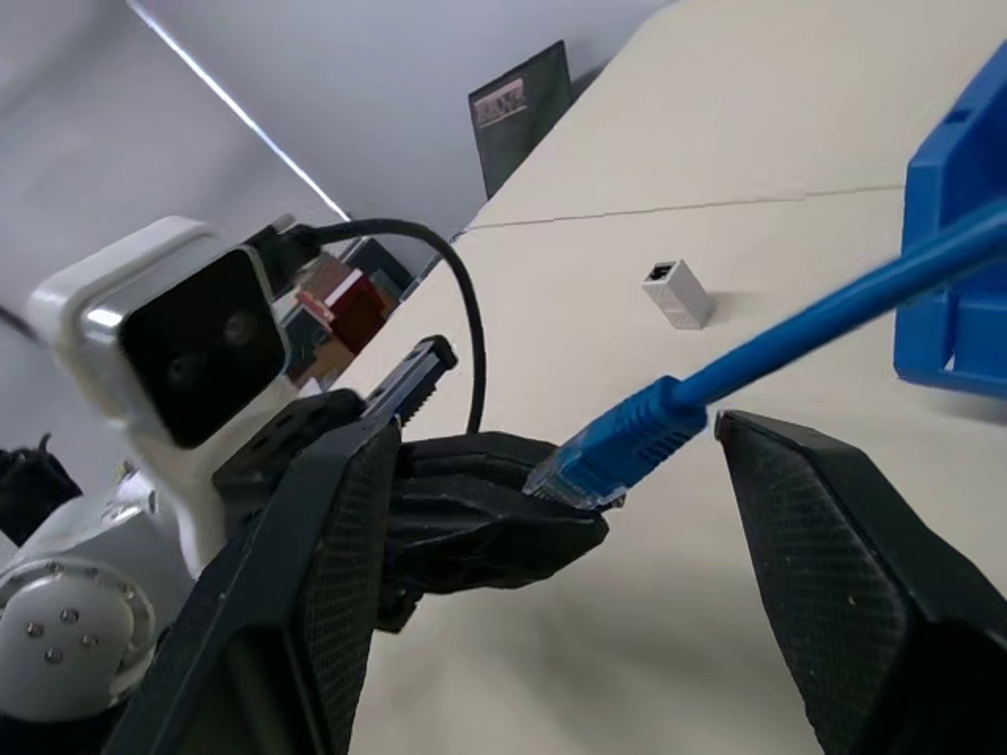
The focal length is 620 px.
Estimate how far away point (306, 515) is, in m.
0.07
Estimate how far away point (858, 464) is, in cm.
7.5
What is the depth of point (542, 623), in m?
0.26
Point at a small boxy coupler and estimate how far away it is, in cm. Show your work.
Pixel: (678, 296)
Opposite edges: (655, 264), (703, 326)
Apparent span = sqrt((703 - 655)**2 + (326 - 264)**2) = 78 px
Physical span ~ 4.1 cm
Depth = focal length * physical span / apparent span = 620 * 4.1 / 78 = 32.6 cm
